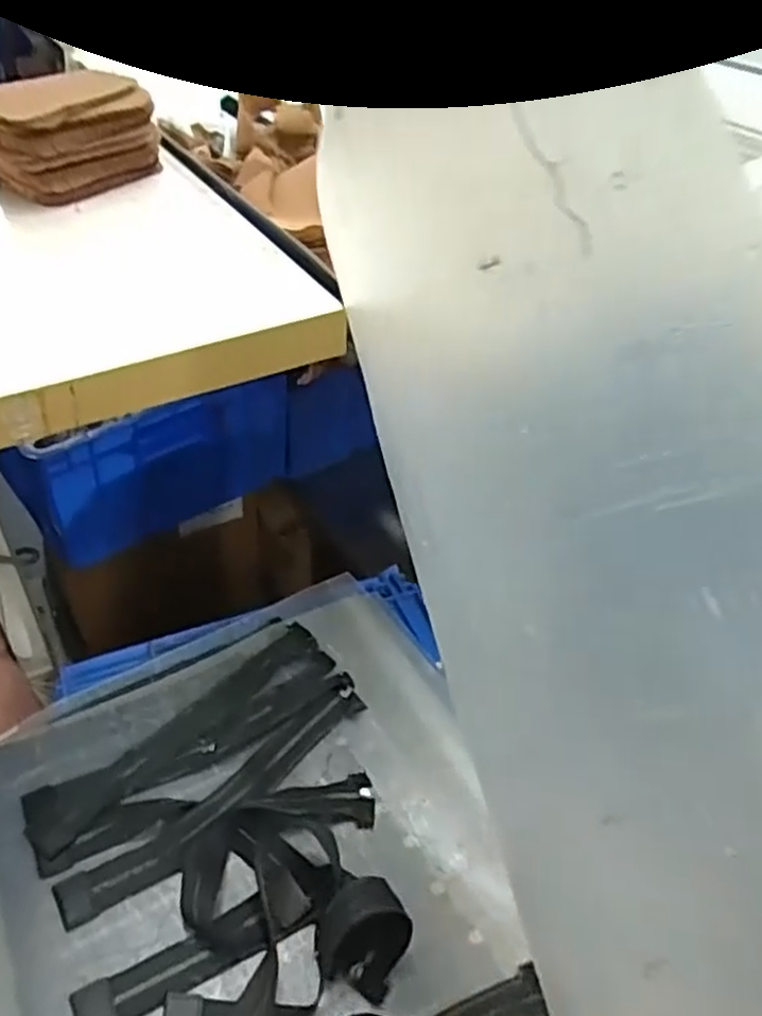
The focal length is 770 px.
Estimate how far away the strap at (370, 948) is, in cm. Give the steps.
Opposite edges: (376, 876), (326, 982)
Actual size ≈ 8.0 cm
Size in the image = √((376 - 326)² + (982 - 876)²) = 117 px
Distance from the camera = focal length · actual size / size in the image = 770 · 8.0 / 117 = 52.6 cm
